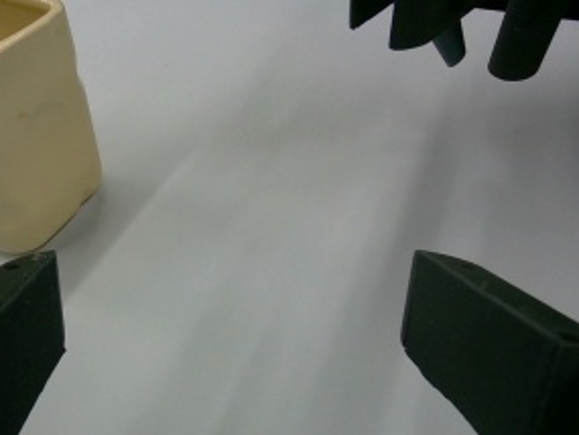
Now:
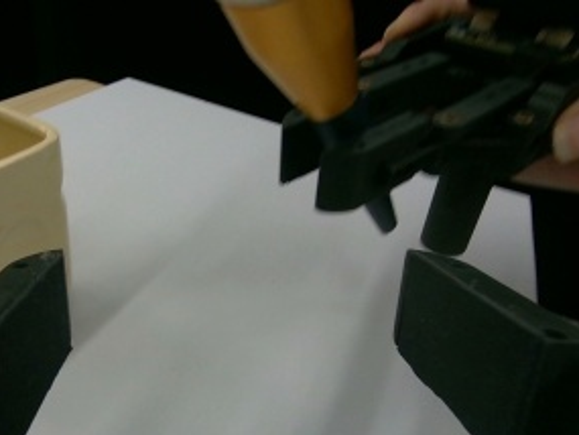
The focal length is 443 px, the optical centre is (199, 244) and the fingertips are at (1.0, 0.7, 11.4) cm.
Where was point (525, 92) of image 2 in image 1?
out of view
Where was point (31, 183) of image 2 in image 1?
[44, 62]
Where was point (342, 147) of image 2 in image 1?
out of view
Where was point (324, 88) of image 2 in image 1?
out of view
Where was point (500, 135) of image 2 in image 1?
out of view
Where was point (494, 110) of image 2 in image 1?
out of view
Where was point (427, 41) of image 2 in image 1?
out of view
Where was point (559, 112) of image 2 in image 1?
out of view
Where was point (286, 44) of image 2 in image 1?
out of view
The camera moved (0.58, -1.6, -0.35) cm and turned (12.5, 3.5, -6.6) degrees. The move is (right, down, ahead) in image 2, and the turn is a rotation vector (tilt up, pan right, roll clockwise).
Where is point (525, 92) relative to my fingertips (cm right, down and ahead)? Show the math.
Same point in image 1: out of view, so can't triangulate
Depth ≈ 14.9 cm
Right of the camera ≈ 11.1 cm
Down from the camera ≈ -5.2 cm
Offset = (right, down, depth) − fingertips = (11.1, -5.2, 14.9) − (1.0, 0.7, 11.4) = (10.1, -5.9, 3.5) cm
Between the fingers? no
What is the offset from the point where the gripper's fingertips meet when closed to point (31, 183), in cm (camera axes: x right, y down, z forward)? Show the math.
Same point in image 1: (44, 62)
Lens distortion: small
Without the rotation = (44, 62) rotated by (-12.5, -3.5, 6.6) degrees = (40, 147)
Parallax in y = 147 − 183 = -36 px
Pixels from centre = 147 − 244 = -97 px
Depth = (focal length × move down − pixels from centre × move ahead) ÷ parallax = (443 × (-1.6) − (-97) × (-0.35)) ÷ (-36) = (-708.8 − 33.95) ÷ (-36) = -742.75 ÷ (-36) = 20.6 cm
Right of the camera = (x − centre x) × depth ÷ focal length = (31 − 199) × 20.6 ÷ 443 = -7.8 cm
Down from the camera = (y − centre y) × depth ÷ focal length = (183 − 244) × 20.6 ÷ 443 = -2.8 cm
Offset = (right, down, depth) − fingertips = (-7.8, -2.8, 20.6) − (1.0, 0.7, 11.4) = (-8.8, -3.5, 9.2) cm
Between the fingers? no
